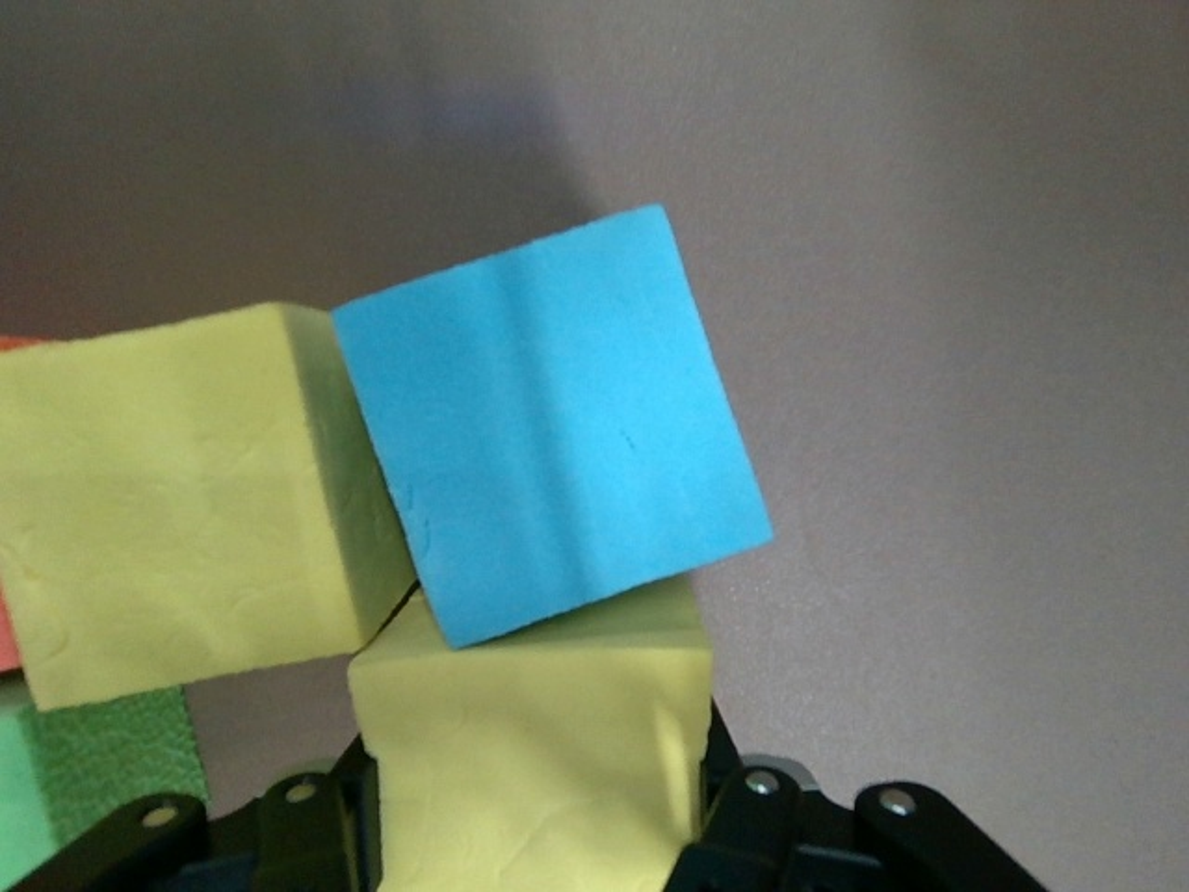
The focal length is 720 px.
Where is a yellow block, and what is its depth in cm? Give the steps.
Position in the image: (528, 744)
Endpoints: (370, 750), (706, 733)
Size in pixels = √((706 - 370)² + (750 - 733)²) = 336 px
Real size ≈ 5.8 cm
Depth = focal length × real size / size in pixels = 720 × 5.8 / 336 = 12.4 cm
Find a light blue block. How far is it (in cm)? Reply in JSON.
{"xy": [550, 430], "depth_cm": 12.3}
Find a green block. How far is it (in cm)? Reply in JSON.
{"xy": [93, 779], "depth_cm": 14.2}
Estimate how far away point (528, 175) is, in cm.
17.8
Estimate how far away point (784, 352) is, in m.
0.184
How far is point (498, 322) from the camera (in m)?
0.122
